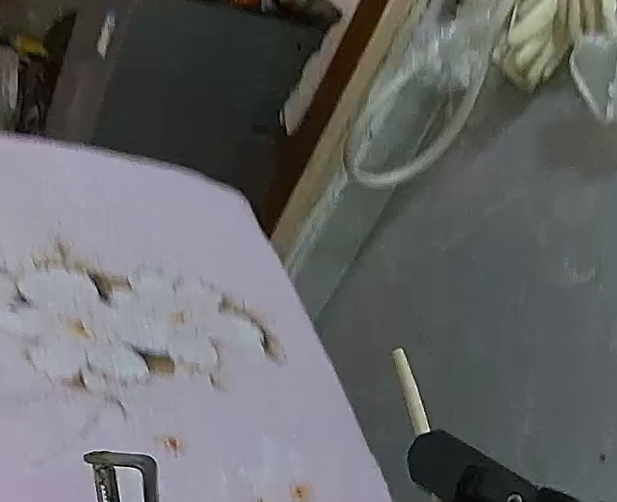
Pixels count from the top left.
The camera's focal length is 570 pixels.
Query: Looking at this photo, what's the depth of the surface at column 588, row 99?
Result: It's roughly 67.1 centimeters from the lens.
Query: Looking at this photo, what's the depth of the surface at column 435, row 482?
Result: It's roughly 16.3 centimeters from the lens.
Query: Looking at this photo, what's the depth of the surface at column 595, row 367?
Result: It's roughly 65.3 centimeters from the lens.
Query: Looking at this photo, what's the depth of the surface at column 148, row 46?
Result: It's roughly 110.8 centimeters from the lens.
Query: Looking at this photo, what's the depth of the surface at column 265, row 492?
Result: It's roughly 26.5 centimeters from the lens.
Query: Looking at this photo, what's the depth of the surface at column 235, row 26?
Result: It's roughly 117.7 centimeters from the lens.
